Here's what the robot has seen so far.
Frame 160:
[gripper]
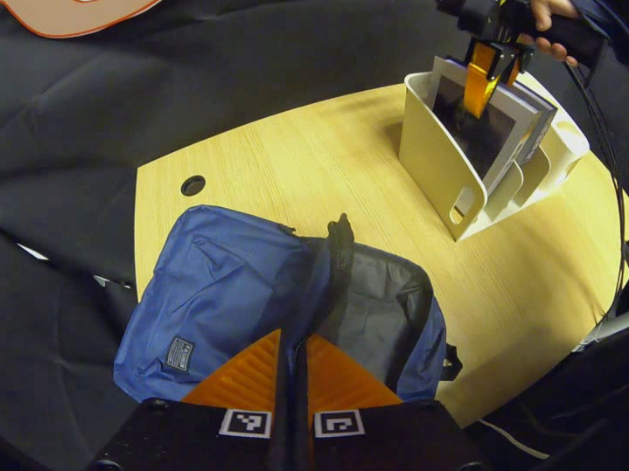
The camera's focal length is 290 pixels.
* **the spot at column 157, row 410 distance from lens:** 6.2 cm
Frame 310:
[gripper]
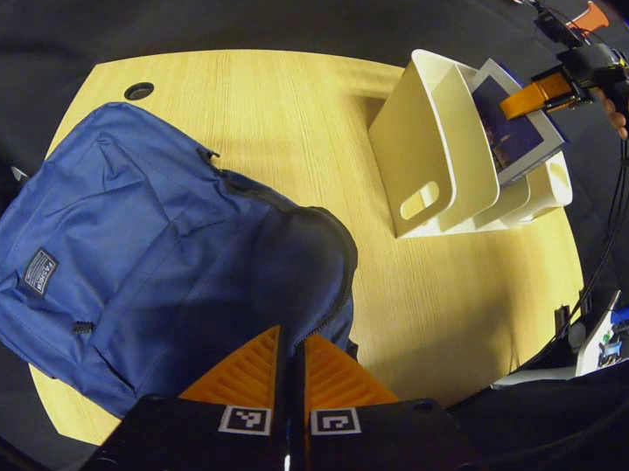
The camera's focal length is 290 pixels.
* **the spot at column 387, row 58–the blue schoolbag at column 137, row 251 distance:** 59.4 cm
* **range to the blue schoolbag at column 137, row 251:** 23.1 cm
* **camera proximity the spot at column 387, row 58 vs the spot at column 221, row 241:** The spot at column 221, row 241
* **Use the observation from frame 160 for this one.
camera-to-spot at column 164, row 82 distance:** 38.1 cm
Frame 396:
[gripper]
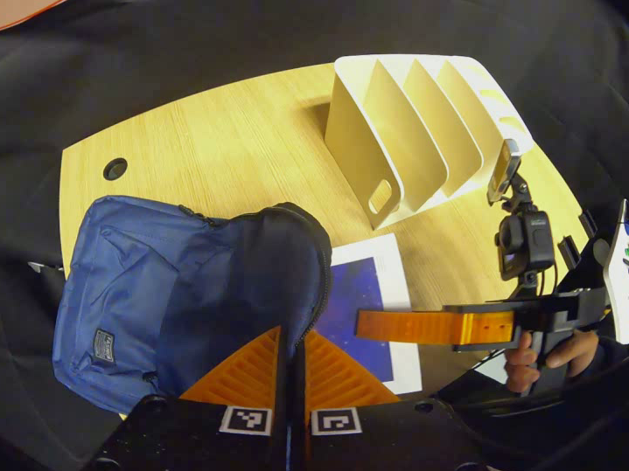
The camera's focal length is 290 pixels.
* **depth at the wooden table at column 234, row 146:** 41.5 cm
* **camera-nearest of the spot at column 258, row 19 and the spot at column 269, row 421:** The spot at column 269, row 421
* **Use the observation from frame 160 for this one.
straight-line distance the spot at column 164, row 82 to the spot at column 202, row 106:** 10.6 cm
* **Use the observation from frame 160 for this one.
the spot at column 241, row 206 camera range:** 50.1 cm
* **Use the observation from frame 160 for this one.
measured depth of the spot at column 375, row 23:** 36.0 cm
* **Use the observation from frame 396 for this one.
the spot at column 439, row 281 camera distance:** 38.5 cm
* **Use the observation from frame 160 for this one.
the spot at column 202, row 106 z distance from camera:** 47.6 cm
